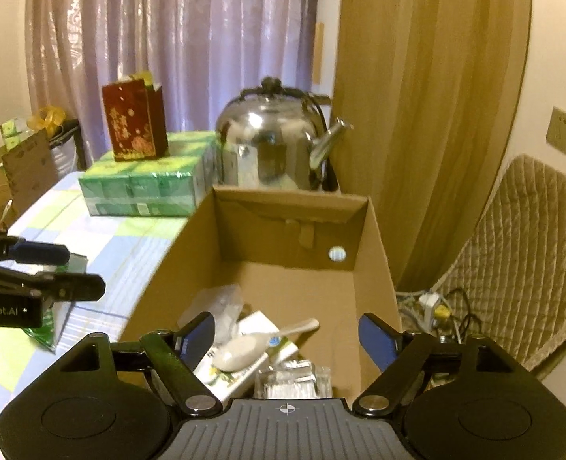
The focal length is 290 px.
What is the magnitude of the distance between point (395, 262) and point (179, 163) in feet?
2.231

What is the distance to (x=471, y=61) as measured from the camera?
509mm

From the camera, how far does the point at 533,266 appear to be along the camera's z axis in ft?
1.459

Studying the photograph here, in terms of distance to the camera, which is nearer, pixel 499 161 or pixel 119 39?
pixel 499 161

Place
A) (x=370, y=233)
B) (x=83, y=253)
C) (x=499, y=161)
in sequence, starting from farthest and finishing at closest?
1. (x=499, y=161)
2. (x=83, y=253)
3. (x=370, y=233)

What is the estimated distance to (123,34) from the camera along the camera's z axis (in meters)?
1.105

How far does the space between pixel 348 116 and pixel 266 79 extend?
8.30 inches

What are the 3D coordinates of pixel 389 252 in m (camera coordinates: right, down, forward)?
(0.318, 0.065, 0.846)

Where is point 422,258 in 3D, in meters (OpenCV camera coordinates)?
(0.440, 0.085, 0.855)

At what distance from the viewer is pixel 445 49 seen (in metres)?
0.504

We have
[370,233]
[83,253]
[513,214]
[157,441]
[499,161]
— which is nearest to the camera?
[157,441]

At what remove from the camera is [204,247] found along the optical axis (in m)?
0.372

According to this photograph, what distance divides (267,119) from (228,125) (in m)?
0.079

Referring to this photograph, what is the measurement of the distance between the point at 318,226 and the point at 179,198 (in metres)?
0.273

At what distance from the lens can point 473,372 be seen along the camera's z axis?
2.33 inches

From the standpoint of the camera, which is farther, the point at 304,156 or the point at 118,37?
the point at 118,37

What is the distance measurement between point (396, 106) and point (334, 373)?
57.3 centimetres

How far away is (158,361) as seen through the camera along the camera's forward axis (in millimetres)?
72

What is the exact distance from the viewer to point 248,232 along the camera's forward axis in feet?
1.377

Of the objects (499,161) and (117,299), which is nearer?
(117,299)

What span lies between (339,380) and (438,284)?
0.657 meters

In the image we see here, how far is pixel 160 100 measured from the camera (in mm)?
518

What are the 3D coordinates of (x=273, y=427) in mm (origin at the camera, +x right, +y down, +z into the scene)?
(-2, 38, 48)
